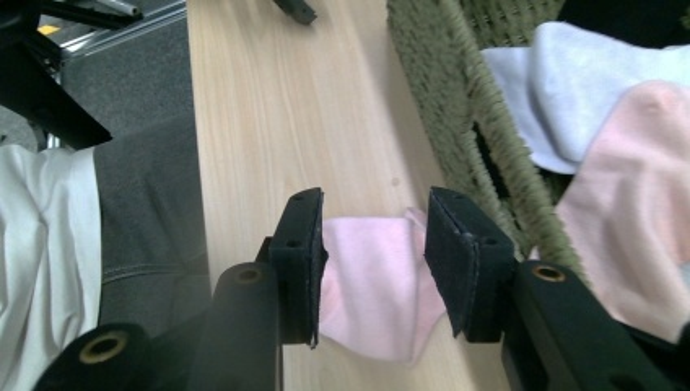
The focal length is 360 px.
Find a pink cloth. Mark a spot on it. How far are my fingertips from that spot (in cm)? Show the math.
Where the fingertips would meet: pixel (372, 215), depth ≈ 11.2 cm
Pink cloth: pixel (381, 303), depth ≈ 21.7 cm
Forward = object depth - fingertip depth = 21.7 - 11.2 = 10.5 cm
Right of the fingertips ≈ 1.4 cm
Down from the fingertips ≈ 6.0 cm
Distance = √(forward² + right² + down²) = √(10.5² + 1.4² + 6.0²) = 12.2 cm
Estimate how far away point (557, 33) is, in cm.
21.0
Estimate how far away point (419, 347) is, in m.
0.223
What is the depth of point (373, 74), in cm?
28.6
